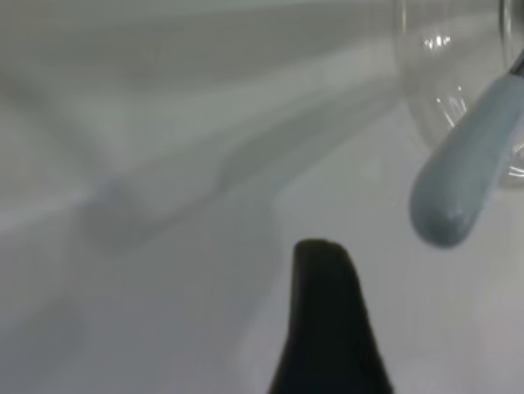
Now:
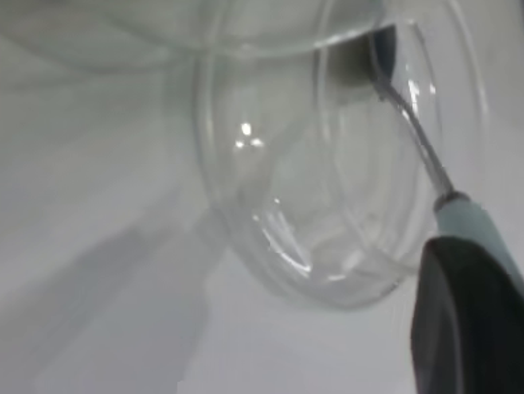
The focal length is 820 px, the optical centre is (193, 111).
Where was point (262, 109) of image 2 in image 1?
[452, 13]
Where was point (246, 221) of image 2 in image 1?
[433, 100]
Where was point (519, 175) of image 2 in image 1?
out of view
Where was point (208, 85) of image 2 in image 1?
out of view
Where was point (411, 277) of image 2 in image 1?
out of view
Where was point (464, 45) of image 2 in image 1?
out of view
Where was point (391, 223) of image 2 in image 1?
out of view
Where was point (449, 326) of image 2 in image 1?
on the gripper
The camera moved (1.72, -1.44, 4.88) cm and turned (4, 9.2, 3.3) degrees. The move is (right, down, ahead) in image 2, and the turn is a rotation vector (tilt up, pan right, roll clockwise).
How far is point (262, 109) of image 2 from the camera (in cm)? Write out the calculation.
Same point in image 1: (452, 13)
Lens distortion: small
With the camera's turn undone = (452, 13) rotated by (-4, -9.2, -3.3) degrees = (308, 63)
Disparity in x = 308 - 262 = 46 px
Pixels from centre = 308 - 193 = 115 px
Depth = (focal length * move right - pixels from centre * move ahead) / disparity = (820 * 1.72 - 115 * 4.88) / 46 = (1410.4 - 561.2) / 46 = 849.2 / 46 = 18.5 cm
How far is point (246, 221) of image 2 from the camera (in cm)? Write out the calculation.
Same point in image 1: (433, 100)
Lens distortion: small
With the camera's turn undone = (433, 100) rotated by (-4, -9.2, -3.3) degrees = (296, 147)
Disparity in y = 147 - 221 = -74 px
Pixels from centre = 147 - 111 = 36 px
Depth = (focal length * move down - pixels from centre * move ahead) / disparity = (820 * (-1.44) - 36 * 4.88) / (-74) = (-1180.8 - 175.68) / (-74) = -1356.48 / (-74) = 18.3 cm
